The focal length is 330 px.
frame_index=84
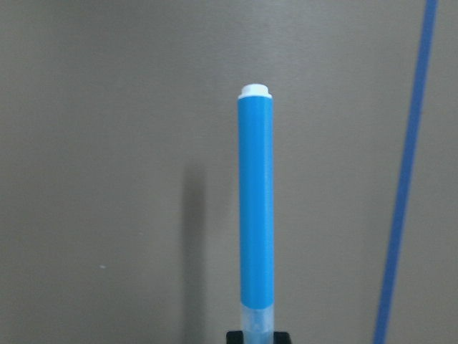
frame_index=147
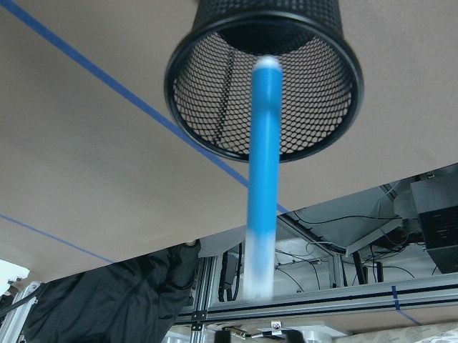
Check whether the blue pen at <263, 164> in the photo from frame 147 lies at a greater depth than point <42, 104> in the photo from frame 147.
no
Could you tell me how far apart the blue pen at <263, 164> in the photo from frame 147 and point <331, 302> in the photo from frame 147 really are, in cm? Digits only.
96.3
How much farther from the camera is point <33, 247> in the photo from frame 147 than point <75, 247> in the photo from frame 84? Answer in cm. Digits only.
42.5
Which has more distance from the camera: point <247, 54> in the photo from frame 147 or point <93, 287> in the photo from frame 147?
point <93, 287> in the photo from frame 147
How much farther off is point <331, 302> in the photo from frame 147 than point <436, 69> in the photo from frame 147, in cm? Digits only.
73.1
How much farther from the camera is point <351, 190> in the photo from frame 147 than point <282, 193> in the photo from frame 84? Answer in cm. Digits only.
13.7
